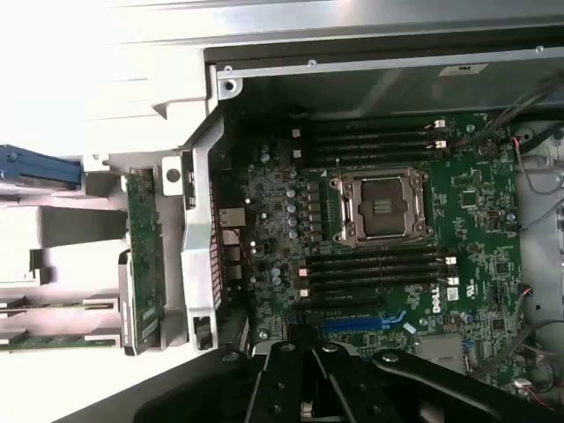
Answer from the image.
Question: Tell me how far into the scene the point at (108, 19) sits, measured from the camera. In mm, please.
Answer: 200

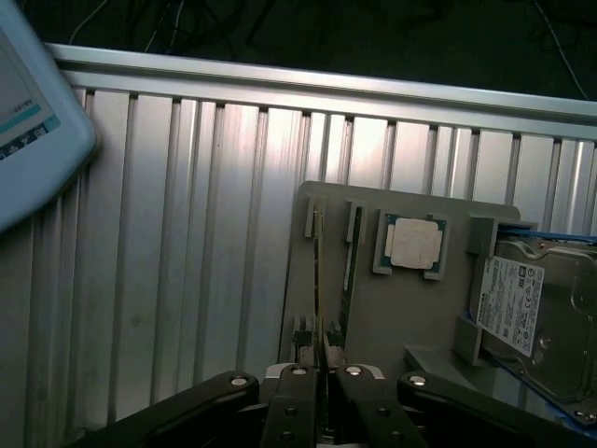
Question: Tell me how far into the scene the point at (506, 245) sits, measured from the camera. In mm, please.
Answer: 290

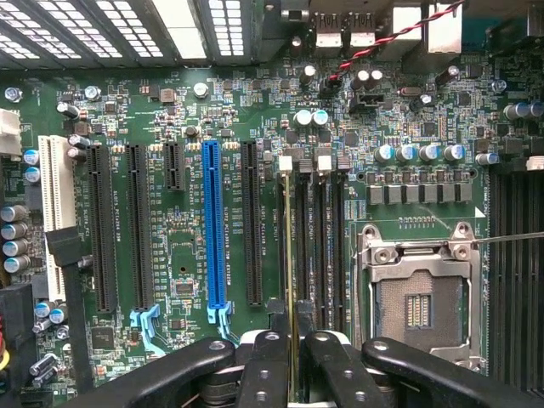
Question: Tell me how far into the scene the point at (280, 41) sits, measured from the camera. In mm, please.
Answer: 179

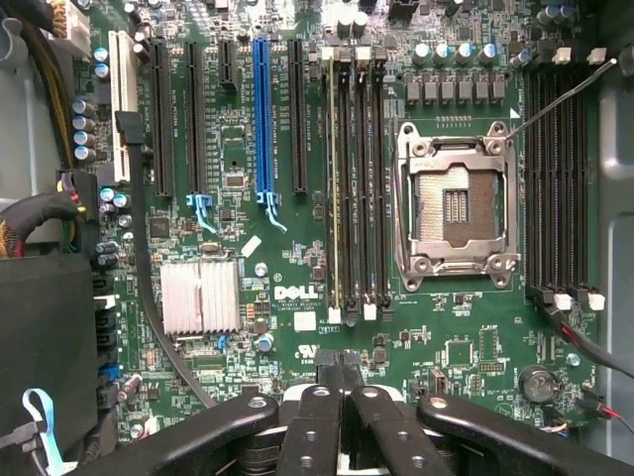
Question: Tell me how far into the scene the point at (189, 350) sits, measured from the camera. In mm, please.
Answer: 242

